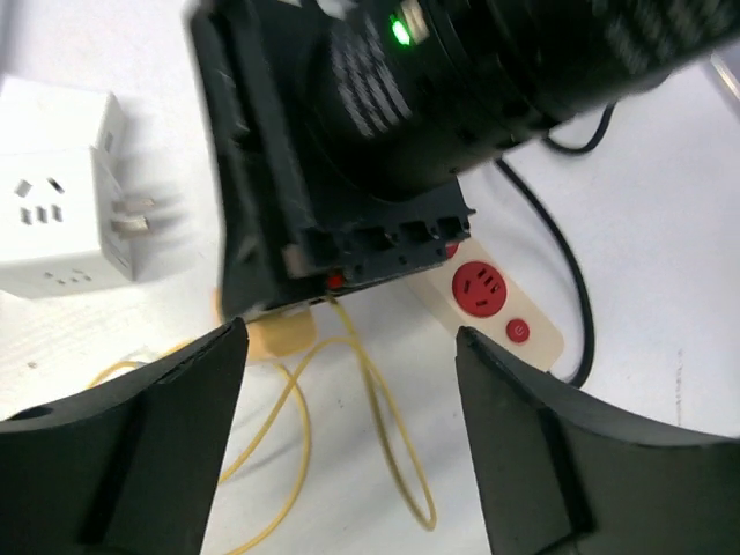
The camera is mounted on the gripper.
Would moving the gripper 50 millimetres in its pointing direction leave it still before the power strip located at (468,291)? Write 1 for yes and 0 for no.
Answer:
1
How far forward until the jaws are level with the plug located at (65,222), in millimetres?
Answer:
73 millimetres.
Left or right of the gripper: the power strip located at (468,291)?
Answer:
Right.
How much do the fingers need to go left or right to get in line with the plug located at (65,222), in millimetres?
Answer:
138 millimetres left.
